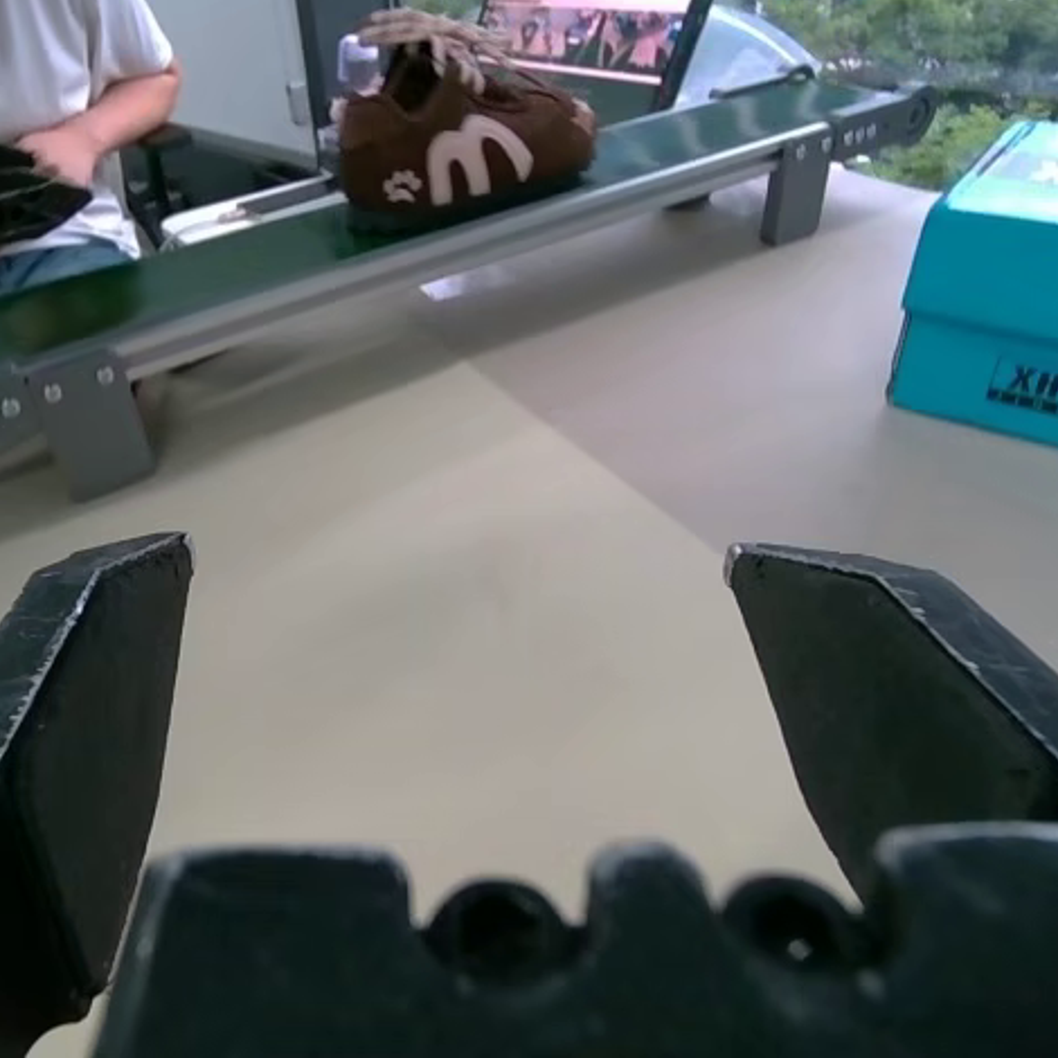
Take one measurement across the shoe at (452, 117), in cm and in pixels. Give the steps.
Physical size ≈ 13.5 cm
Edges: (339, 125), (588, 109)
Size in pixels = √((588 - 339)² + (125 - 109)²) = 250 px
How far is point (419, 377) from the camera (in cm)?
46.8
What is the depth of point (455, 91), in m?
0.433
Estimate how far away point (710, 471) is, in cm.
37.5
